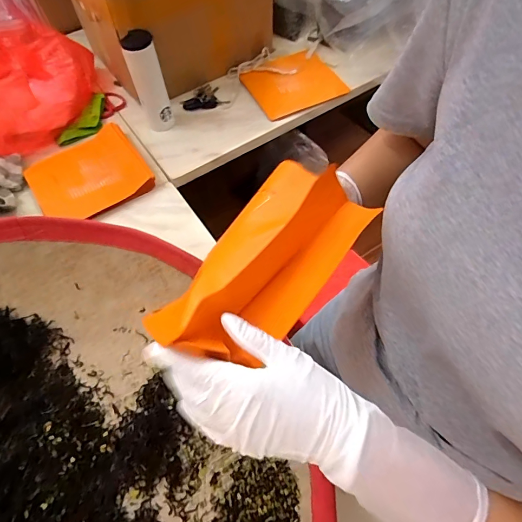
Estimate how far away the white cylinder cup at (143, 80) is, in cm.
85.4
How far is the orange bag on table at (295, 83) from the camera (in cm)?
101.5
